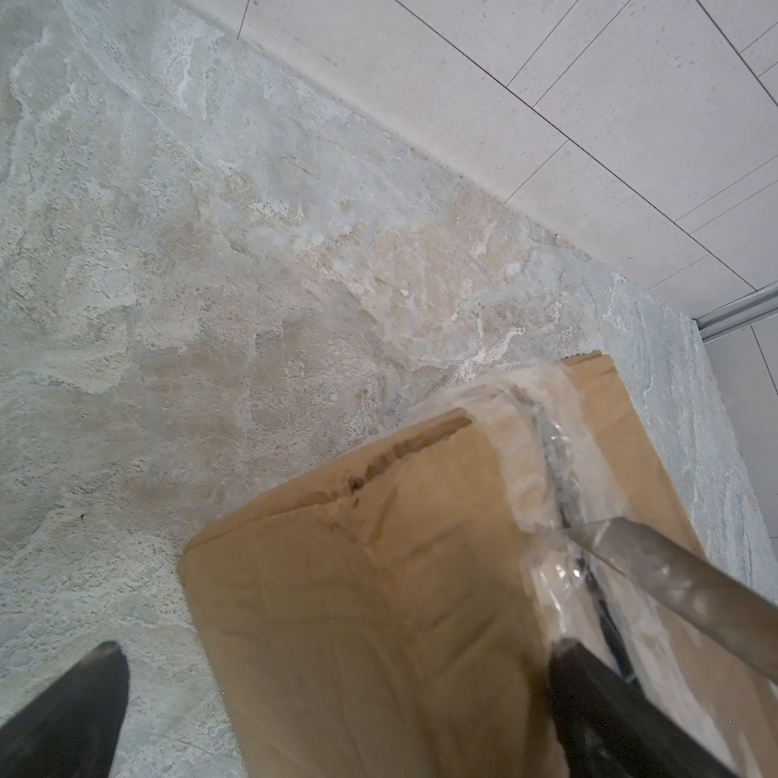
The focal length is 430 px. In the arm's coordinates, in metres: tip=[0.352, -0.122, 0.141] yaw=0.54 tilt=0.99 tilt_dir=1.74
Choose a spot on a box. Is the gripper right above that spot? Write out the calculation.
Box: pixel (384, 595)
Going straight down, the gripper lands at: (332, 666)
Offset right in the image ~ -0.002 m
Offset up in the image ~ 0.012 m
Image right, in the arm's axes = (cos(yaw), sin(yaw)) = (cos(0.54), sin(0.54)) = (0.858, 0.514)
Image up, in the arm's axes = (-sin(yaw), cos(yaw)) = (-0.514, 0.858)
Move = offset right * image right + offset up * image up = -0.002 * (0.858, 0.514) + 0.012 * (-0.514, 0.858) = (-0.008, 0.009) m
Goal = tip + move = (0.352, -0.122) + (-0.008, 0.009) = (0.344, -0.113) m
Length of the move = sqrt((-0.008)**2 + 0.009**2) = 0.012 m
Lined up (within 0.02 m)? 0.012 < 0.02, so yes
